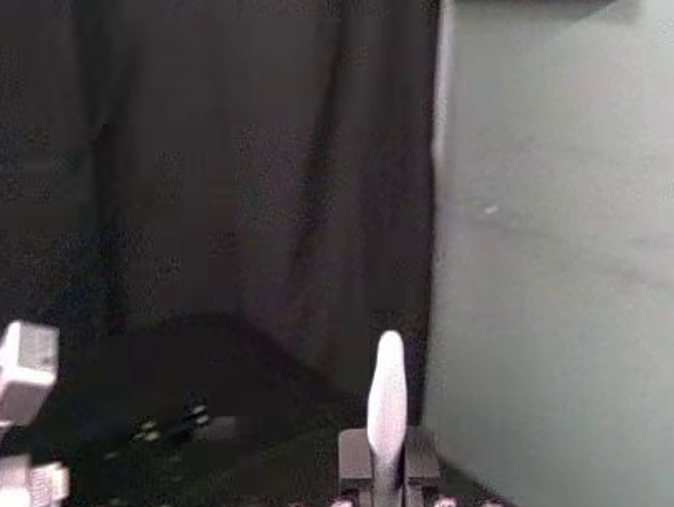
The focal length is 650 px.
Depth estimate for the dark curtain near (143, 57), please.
82.3 cm

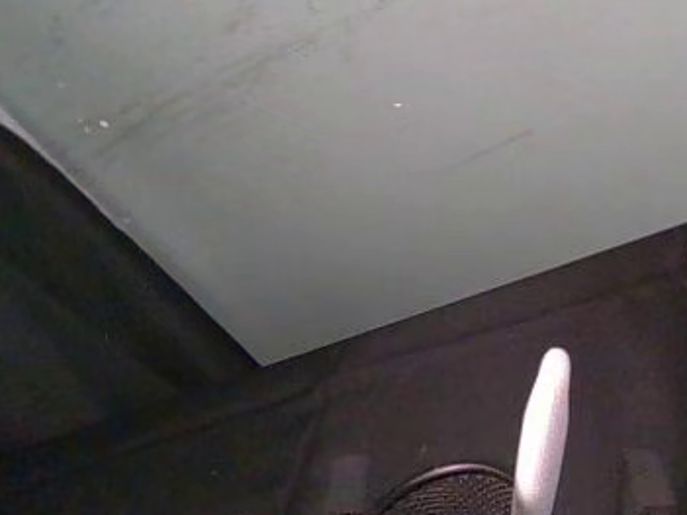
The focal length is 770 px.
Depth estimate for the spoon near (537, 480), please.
17.9 cm

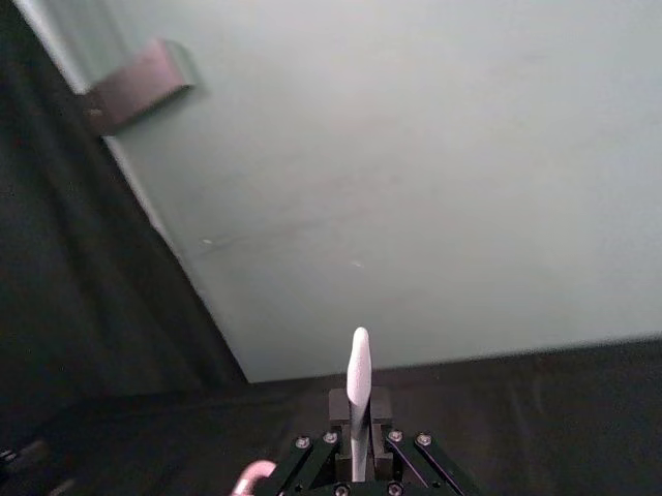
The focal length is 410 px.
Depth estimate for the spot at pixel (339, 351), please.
94.6 cm

